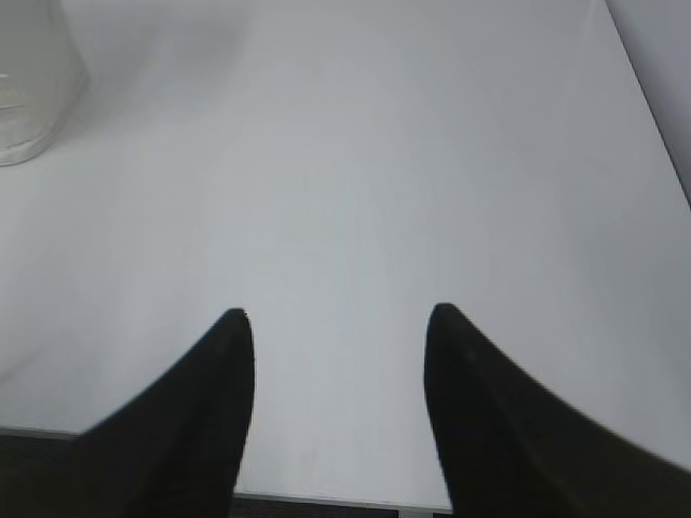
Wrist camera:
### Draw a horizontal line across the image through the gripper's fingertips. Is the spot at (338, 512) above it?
No.

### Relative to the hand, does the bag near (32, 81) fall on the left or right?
Left.

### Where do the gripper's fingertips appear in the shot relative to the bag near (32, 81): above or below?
In the shot, the gripper's fingertips are below the bag near (32, 81).

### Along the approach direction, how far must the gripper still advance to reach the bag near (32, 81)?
Close to 30.0 centimeters.

